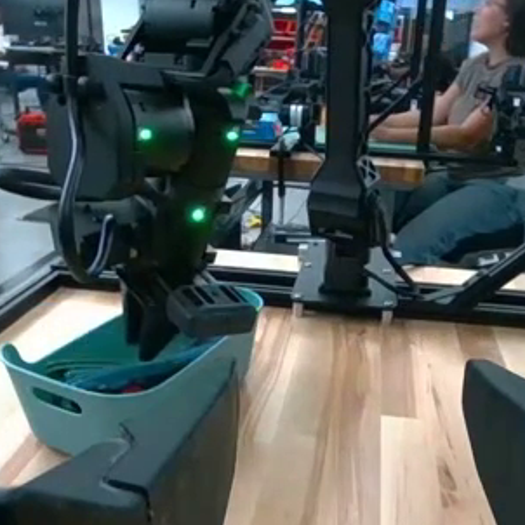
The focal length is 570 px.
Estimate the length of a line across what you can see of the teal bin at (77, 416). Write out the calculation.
Real size: about 18.8 cm
Opposite edges: (21, 404), (251, 347)
Size in pixels = sqrt((251 - 21)^2 + (404 - 347)^2) = 237 px
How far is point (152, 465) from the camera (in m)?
0.066
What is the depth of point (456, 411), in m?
0.504
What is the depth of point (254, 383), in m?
0.532
